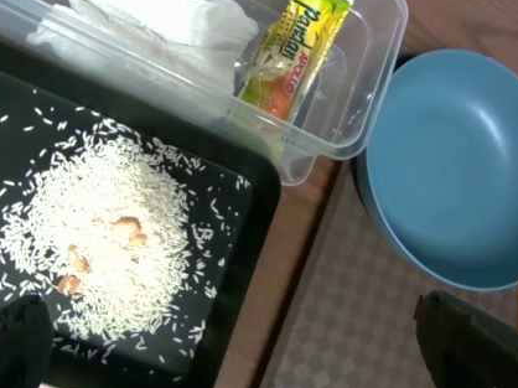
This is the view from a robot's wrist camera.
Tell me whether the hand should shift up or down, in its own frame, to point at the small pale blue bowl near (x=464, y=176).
down
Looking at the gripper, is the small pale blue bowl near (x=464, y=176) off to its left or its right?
right
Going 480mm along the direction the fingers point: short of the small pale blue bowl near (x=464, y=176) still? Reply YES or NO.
NO
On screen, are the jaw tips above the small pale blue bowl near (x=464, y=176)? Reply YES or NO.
NO
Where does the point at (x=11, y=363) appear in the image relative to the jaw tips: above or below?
below
